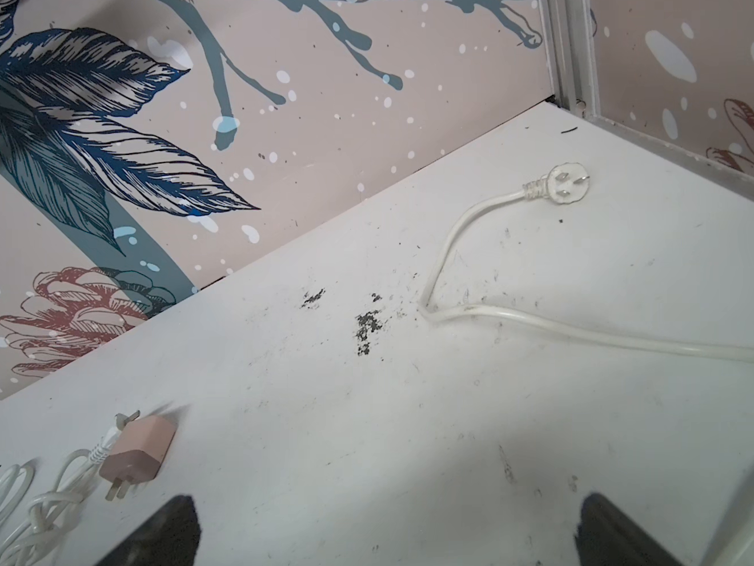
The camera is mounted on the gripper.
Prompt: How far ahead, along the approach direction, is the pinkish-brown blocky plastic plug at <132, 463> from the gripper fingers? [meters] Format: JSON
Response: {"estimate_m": 0.158}

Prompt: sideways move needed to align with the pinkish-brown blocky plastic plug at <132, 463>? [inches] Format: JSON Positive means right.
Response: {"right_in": -8.0}

